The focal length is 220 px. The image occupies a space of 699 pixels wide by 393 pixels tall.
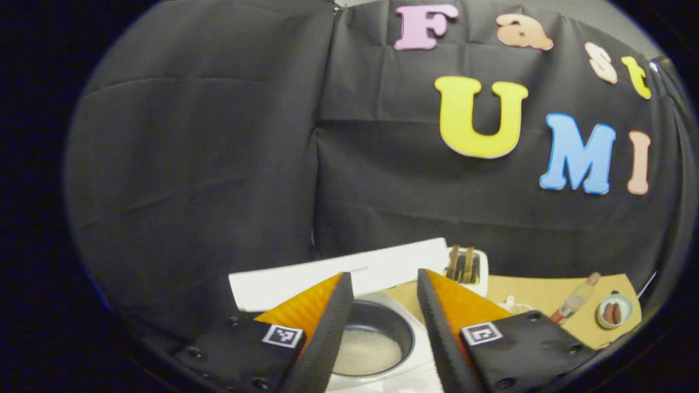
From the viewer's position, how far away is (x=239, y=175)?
73.9 cm

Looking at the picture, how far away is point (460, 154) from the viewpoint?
2.313 ft

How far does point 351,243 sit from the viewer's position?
105.0 cm

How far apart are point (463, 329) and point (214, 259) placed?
916 mm

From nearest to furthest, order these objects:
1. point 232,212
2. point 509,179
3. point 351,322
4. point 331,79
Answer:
1. point 351,322
2. point 509,179
3. point 232,212
4. point 331,79

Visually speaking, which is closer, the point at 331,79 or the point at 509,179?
the point at 509,179

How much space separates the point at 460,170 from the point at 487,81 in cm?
42.3

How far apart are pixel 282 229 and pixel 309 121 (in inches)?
22.11

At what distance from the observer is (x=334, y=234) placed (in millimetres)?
1085

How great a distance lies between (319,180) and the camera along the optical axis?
102.8cm

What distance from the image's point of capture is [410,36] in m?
0.655

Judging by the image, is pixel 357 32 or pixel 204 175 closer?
pixel 204 175

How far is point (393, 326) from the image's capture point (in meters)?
0.383

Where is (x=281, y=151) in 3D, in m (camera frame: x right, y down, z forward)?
(-0.288, -0.208, 0.846)

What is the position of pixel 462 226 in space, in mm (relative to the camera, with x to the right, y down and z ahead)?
(447, 145, 767)

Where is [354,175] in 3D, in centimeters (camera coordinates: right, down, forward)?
(2.0, -10.5, 93.8)

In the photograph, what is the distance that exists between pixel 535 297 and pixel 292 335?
2.644 feet

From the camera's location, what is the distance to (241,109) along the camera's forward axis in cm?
66.3

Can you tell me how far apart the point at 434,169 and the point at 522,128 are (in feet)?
1.302

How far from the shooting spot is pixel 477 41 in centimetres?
52.4

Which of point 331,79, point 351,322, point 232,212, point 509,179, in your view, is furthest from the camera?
point 331,79

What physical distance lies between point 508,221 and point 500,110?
0.495 meters

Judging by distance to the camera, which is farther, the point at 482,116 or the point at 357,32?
the point at 357,32
